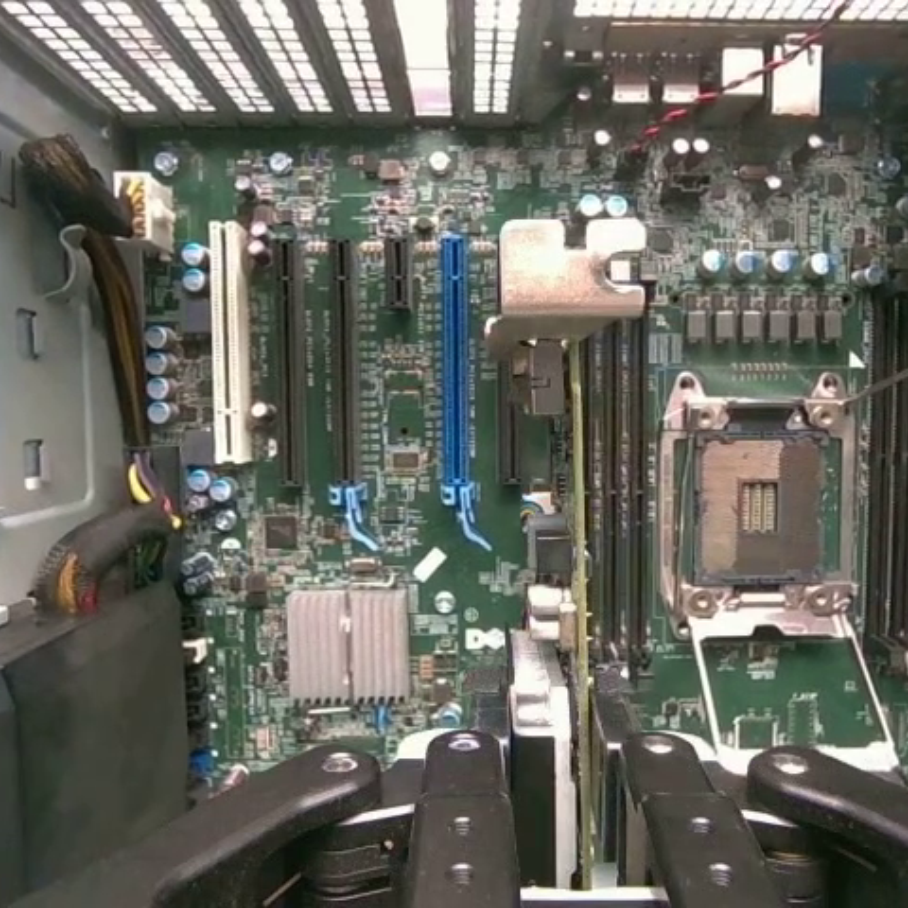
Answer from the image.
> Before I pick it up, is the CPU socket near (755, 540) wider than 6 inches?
no
